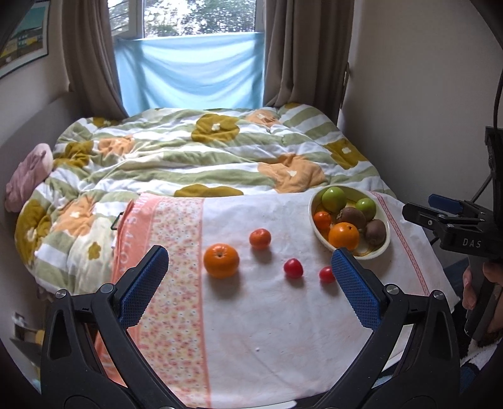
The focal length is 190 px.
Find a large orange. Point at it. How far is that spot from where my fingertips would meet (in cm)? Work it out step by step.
Where the fingertips would meet: at (250, 242), depth ≈ 13.1 cm
Large orange: at (220, 259), depth ≈ 27.8 cm
Forward = object depth - fingertip depth = 27.8 - 13.1 = 14.7 cm
Right of the fingertips ≈ -4.5 cm
Down from the fingertips ≈ 6.6 cm
Distance = sqrt(forward^2 + right^2 + down^2) = sqrt(14.7^2 + (-4.5)^2 + 6.6^2) = 16.7 cm
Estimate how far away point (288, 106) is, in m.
1.177
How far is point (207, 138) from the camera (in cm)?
91.2
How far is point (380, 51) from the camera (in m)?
0.728
